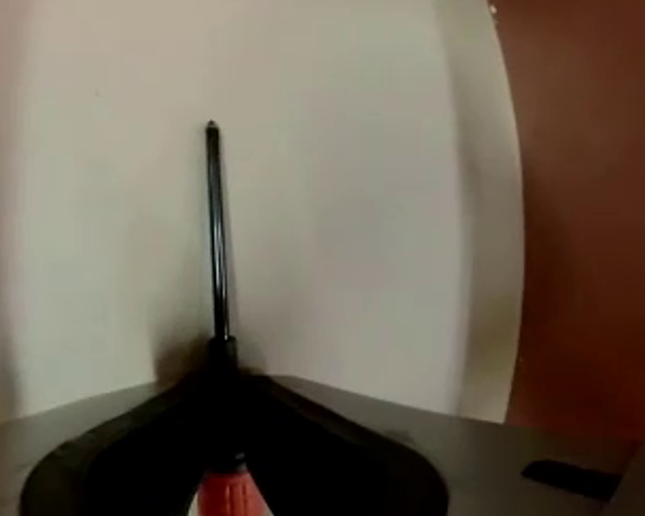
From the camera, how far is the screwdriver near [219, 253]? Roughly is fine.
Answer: about 100 mm
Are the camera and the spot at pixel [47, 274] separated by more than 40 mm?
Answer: yep
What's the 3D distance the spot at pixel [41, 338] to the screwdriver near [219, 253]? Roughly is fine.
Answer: about 70 mm
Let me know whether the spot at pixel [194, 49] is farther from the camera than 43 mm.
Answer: yep
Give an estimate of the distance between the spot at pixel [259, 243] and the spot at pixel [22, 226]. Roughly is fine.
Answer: about 83 mm
